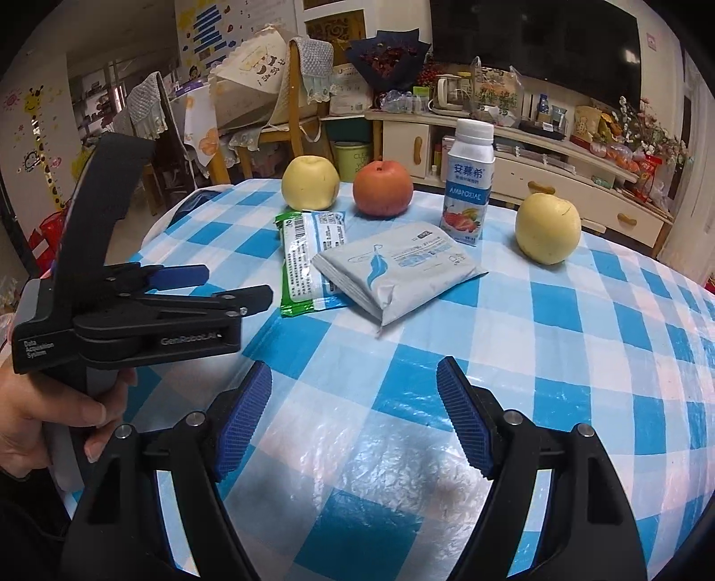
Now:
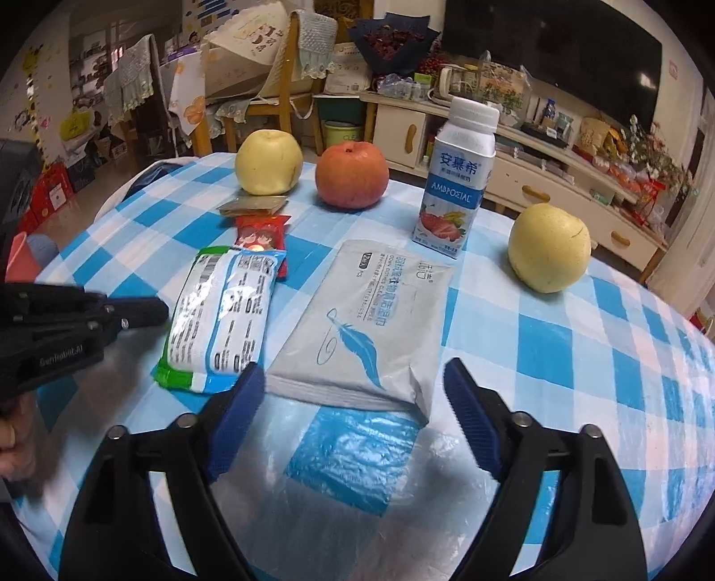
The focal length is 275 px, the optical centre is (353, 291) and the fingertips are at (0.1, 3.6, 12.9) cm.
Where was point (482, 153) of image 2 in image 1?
[485, 161]
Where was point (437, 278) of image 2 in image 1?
[464, 261]
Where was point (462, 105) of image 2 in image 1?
[465, 125]
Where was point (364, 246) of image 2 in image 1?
[405, 241]
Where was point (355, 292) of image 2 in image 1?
[407, 273]
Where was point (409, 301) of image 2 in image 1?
[447, 276]
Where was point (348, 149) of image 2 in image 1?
[378, 168]
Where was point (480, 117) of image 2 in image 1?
[480, 133]
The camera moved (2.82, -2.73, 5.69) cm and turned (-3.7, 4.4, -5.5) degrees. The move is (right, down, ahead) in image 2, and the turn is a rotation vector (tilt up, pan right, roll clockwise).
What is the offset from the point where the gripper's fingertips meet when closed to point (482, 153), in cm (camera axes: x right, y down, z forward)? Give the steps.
In image 1: (485, 161)
Lens distortion: too large to triangulate
Depth by eye ≈ 16.6 cm
Right of the camera ≈ 9.5 cm
Down from the camera ≈ -10.1 cm
Offset = (right, down, depth) - fingertips = (9.5, -10.1, 16.6) - (0.1, 3.6, 12.9) = (9.4, -13.7, 3.7) cm
Would closing now pinch that exact spot? no
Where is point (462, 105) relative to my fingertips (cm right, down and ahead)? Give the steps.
In image 1: (465, 125)
Lens distortion: too large to triangulate
Depth by eye ≈ 15.6 cm
Right of the camera ≈ 8.0 cm
Down from the camera ≈ -13.7 cm
Offset = (right, down, depth) - fingertips = (8.0, -13.7, 15.6) - (0.1, 3.6, 12.9) = (7.9, -17.3, 2.7) cm
Would closing now pinch that exact spot? no
